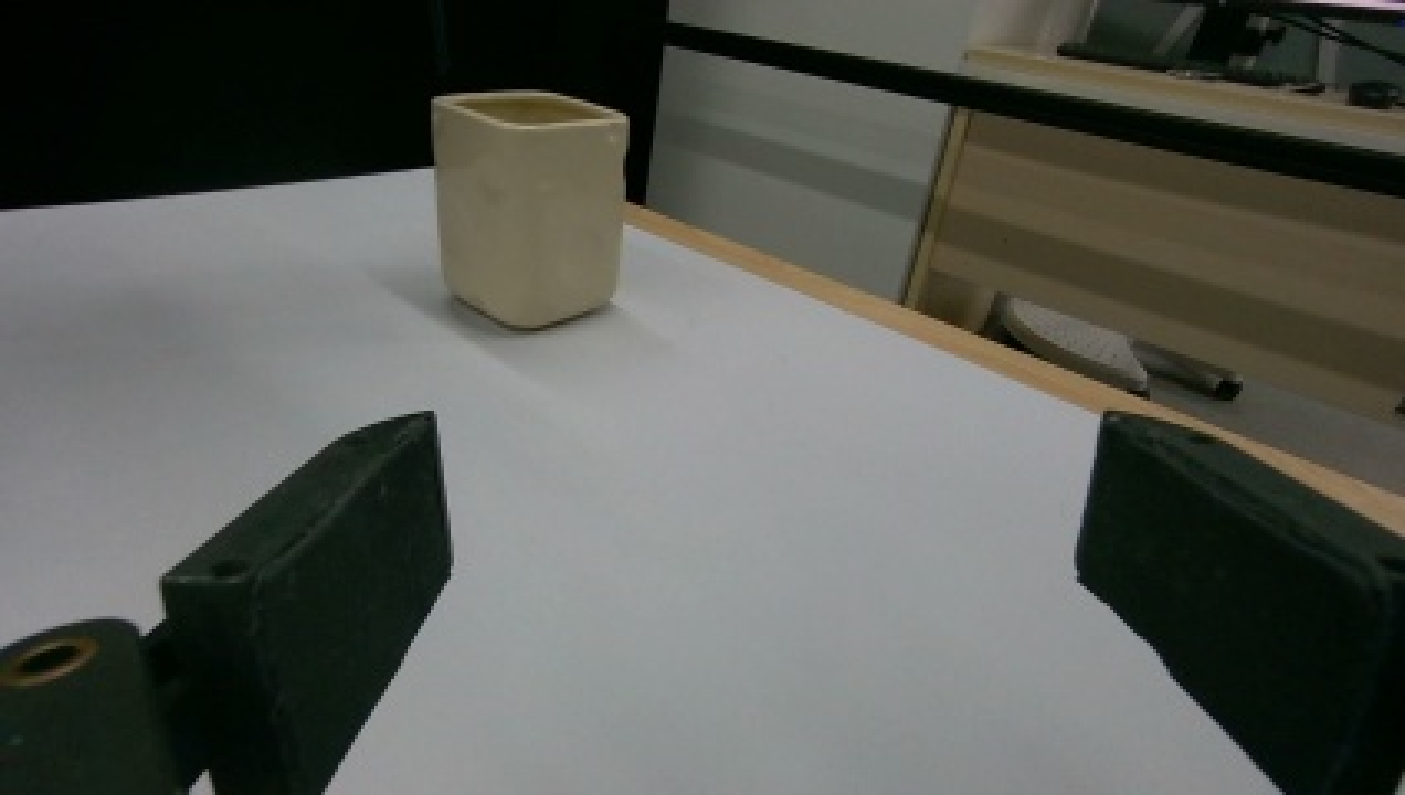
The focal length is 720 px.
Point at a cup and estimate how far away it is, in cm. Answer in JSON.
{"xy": [528, 144], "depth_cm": 33.0}
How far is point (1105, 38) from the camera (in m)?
1.816
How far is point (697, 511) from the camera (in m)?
0.273
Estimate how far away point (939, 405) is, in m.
0.370
